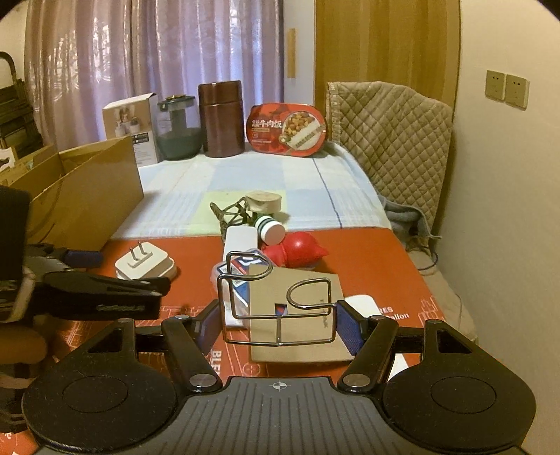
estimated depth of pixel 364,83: 23 in
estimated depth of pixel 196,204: 17 in
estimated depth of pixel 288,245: 11 in
